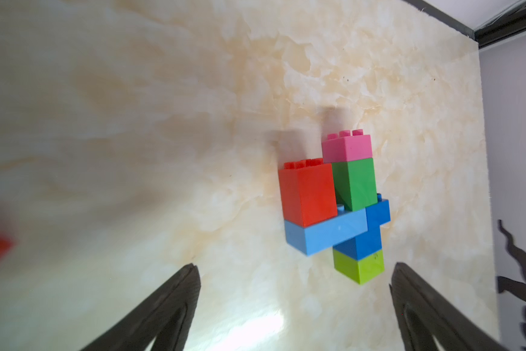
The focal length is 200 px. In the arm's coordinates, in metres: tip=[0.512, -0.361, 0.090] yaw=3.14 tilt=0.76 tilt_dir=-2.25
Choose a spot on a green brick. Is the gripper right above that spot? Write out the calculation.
Green brick: pixel (355, 182)
Where the gripper would land: (246, 241)
Gap right in the picture ~ 0.087 m
Gap up in the picture ~ 0.041 m
Picture right, in the arm's axes = (cos(yaw), sin(yaw)) = (cos(3.14), sin(3.14)) = (-1.000, 0.002)
Picture up, in the arm's axes = (-sin(yaw), cos(yaw)) = (-0.002, -1.000)
Move = gap right * picture right + gap up * picture up = 0.087 * (-1.000, 0.002) + 0.041 * (-0.002, -1.000) = (-0.087, -0.041) m
Target = tip + move = (0.512, -0.361) + (-0.087, -0.041) = (0.425, -0.402) m
Length of the move = sqrt((-0.087)**2 + (-0.041)**2) = 0.096 m
Lined up (within 0.02 m)? 0.096 >= 0.02, so no
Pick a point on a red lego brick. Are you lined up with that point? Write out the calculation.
Red lego brick: pixel (306, 181)
Where the gripper would land: (246, 241)
Gap right in the picture ~ 0.037 m
Gap up in the picture ~ 0.042 m
Picture right, in the arm's axes = (cos(yaw), sin(yaw)) = (cos(3.14), sin(3.14)) = (-1.000, 0.002)
Picture up, in the arm's axes = (-sin(yaw), cos(yaw)) = (-0.002, -1.000)
Move = gap right * picture right + gap up * picture up = 0.037 * (-1.000, 0.002) + 0.042 * (-0.002, -1.000) = (-0.037, -0.042) m
Target = tip + move = (0.512, -0.361) + (-0.037, -0.042) = (0.475, -0.403) m
Length of the move = sqrt((-0.037)**2 + (-0.042)**2) = 0.056 m
Lined up (within 0.02 m)? 0.056 >= 0.02, so no
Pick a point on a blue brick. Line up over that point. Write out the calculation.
Blue brick: pixel (311, 239)
Where the gripper would land: (246, 241)
Gap right in the picture ~ 0.040 m
Gap up in the picture ~ 0.002 m
Picture right, in the arm's axes = (cos(yaw), sin(yaw)) = (cos(3.14), sin(3.14)) = (-1.000, 0.002)
Picture up, in the arm's axes = (-sin(yaw), cos(yaw)) = (-0.002, -1.000)
Move = gap right * picture right + gap up * picture up = 0.040 * (-1.000, 0.002) + 0.002 * (-0.002, -1.000) = (-0.040, -0.002) m
Target = tip + move = (0.512, -0.361) + (-0.040, -0.002) = (0.472, -0.363) m
Length of the move = sqrt((-0.040)**2 + (-0.002)**2) = 0.040 m
Lined up already (within 0.02 m)? 0.040 >= 0.02, so no
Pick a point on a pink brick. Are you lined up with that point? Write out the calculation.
Pink brick: pixel (345, 147)
Where the gripper would land: (246, 241)
Gap right in the picture ~ 0.075 m
Gap up in the picture ~ 0.069 m
Picture right, in the arm's axes = (cos(yaw), sin(yaw)) = (cos(3.14), sin(3.14)) = (-1.000, 0.002)
Picture up, in the arm's axes = (-sin(yaw), cos(yaw)) = (-0.002, -1.000)
Move = gap right * picture right + gap up * picture up = 0.075 * (-1.000, 0.002) + 0.069 * (-0.002, -1.000) = (-0.075, -0.069) m
Target = tip + move = (0.512, -0.361) + (-0.075, -0.069) = (0.437, -0.430) m
Length of the move = sqrt((-0.075)**2 + (-0.069)**2) = 0.102 m
Lined up (within 0.02 m)? 0.102 >= 0.02, so no
